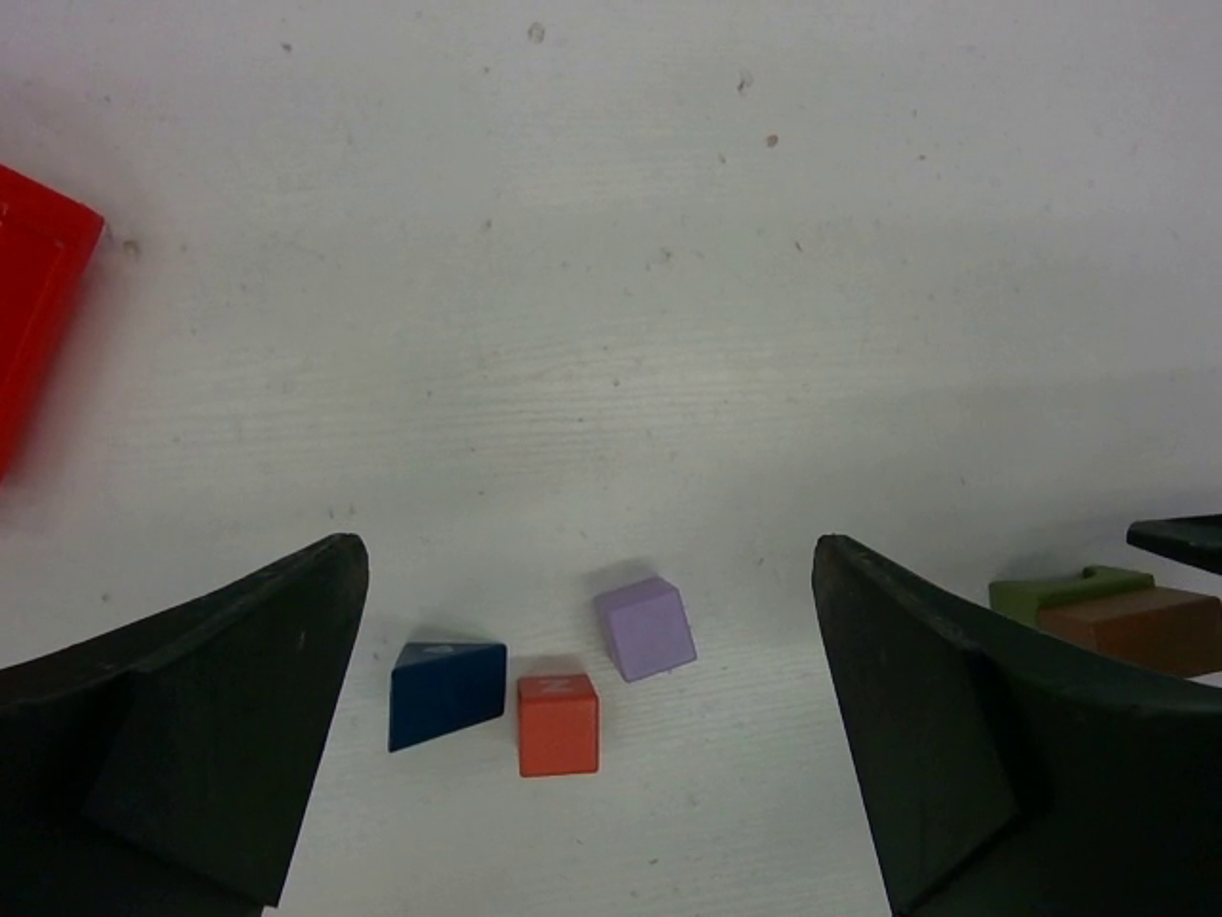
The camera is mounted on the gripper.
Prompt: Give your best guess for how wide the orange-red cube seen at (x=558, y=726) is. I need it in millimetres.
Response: Around 31 millimetres.

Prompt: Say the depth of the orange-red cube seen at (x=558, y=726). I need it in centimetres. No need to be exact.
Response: Around 28 centimetres.

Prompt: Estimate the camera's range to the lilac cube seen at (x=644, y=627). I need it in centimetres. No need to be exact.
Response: Around 28 centimetres.

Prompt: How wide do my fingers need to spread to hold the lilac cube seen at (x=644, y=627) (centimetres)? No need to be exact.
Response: Around 3 centimetres.

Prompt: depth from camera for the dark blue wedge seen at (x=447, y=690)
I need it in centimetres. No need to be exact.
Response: Around 28 centimetres.

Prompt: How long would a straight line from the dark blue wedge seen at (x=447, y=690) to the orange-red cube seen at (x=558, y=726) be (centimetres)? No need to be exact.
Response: Around 4 centimetres.

